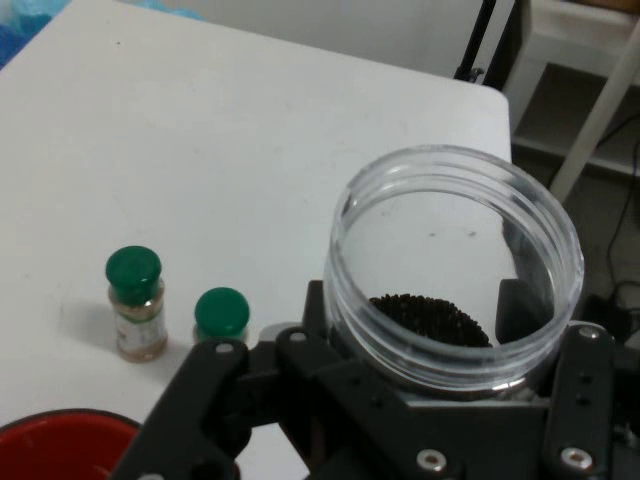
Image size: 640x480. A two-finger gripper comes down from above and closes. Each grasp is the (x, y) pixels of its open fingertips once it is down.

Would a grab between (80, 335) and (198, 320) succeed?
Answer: No

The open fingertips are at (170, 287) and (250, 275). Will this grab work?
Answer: No

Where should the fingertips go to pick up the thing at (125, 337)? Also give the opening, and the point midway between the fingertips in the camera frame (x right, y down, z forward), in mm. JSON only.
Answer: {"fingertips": [[91, 298], [179, 285]], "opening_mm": 59, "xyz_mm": [-132, 38, 434]}

